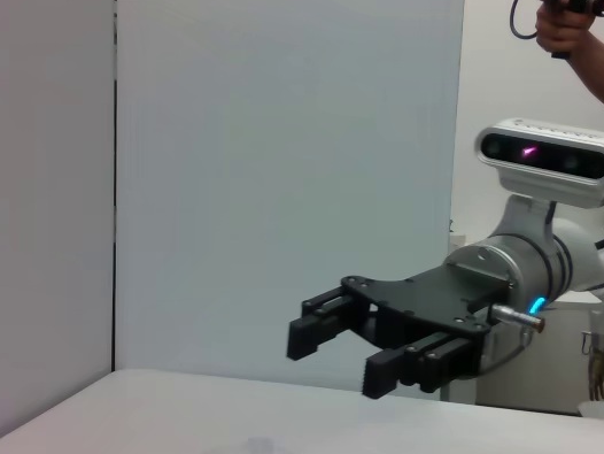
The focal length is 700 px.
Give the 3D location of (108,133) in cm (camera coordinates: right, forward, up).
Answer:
(-23.0, 83.5, 11.1)

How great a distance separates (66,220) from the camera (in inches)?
29.78

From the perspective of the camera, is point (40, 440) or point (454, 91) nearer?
point (40, 440)

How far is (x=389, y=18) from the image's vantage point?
30.96 inches

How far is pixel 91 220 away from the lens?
2.650ft

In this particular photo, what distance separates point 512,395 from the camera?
2.37m

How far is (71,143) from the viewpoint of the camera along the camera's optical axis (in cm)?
75.8

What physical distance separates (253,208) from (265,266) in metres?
0.07

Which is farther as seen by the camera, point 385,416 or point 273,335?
point 273,335

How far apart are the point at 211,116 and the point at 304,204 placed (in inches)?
5.97

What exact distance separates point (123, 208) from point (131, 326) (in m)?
0.15

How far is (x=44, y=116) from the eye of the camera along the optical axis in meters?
0.71

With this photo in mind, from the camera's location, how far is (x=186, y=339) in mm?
863

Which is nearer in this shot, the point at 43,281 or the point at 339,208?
the point at 43,281

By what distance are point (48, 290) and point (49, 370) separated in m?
0.09

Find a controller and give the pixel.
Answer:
[573, 5]

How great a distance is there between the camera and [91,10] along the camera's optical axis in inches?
30.86

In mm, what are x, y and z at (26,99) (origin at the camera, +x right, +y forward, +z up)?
(-265, 679, 123)
